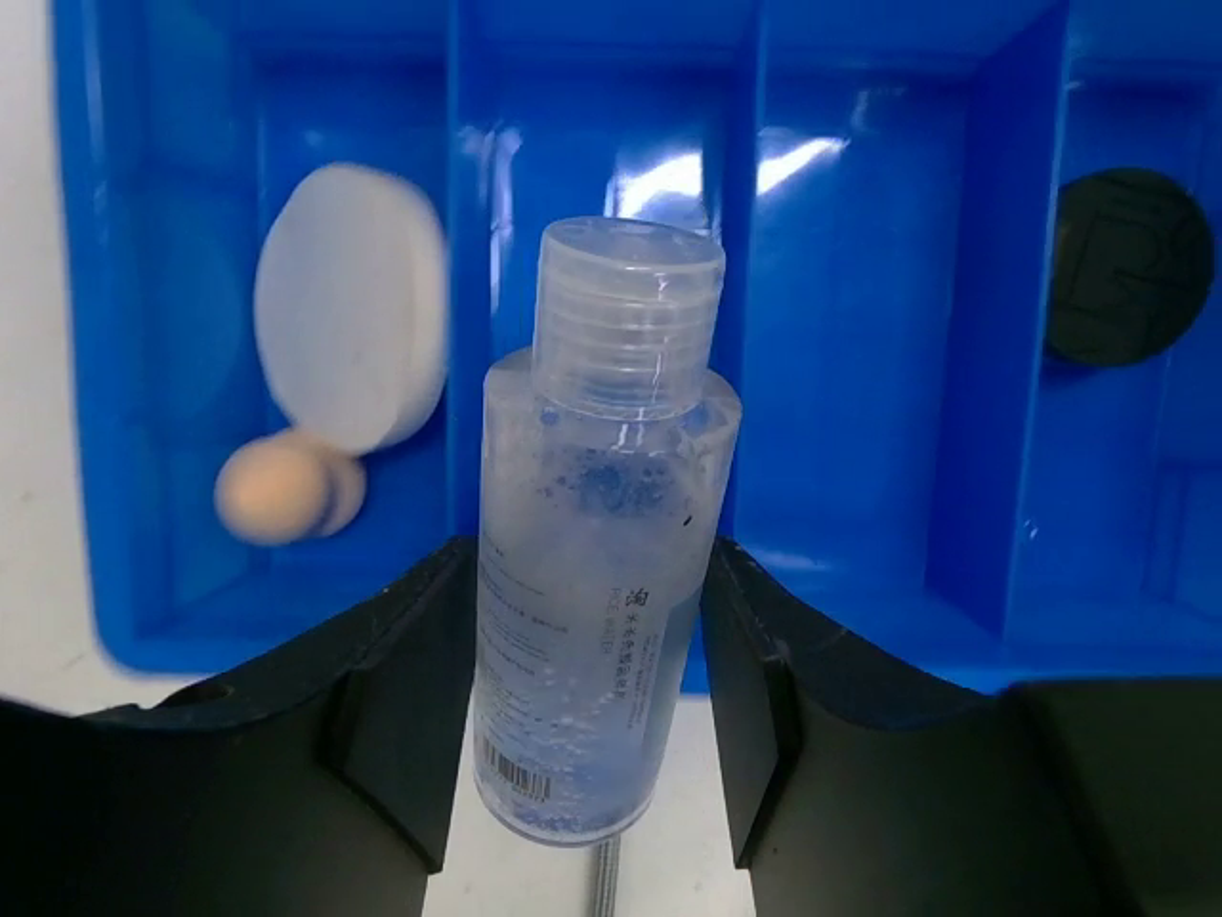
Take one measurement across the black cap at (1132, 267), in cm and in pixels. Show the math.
Real size ≈ 6.0 cm
Endpoints: (1124, 364), (1142, 168)
Size in the image = √((1142 − 1124)² + (364 − 168)²) = 197 px
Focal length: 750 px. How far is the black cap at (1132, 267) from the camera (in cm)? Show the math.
Distance from the camera = focal length × real size / size in the image = 750 × 6.0 / 197 = 22.8 cm
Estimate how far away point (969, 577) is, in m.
0.242
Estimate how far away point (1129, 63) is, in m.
0.231
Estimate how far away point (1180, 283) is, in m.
0.235
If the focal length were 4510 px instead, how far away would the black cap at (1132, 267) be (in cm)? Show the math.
Distance from the camera = focal length × real size / size in the image = 4510 × 6.0 / 197 = 137.4 cm
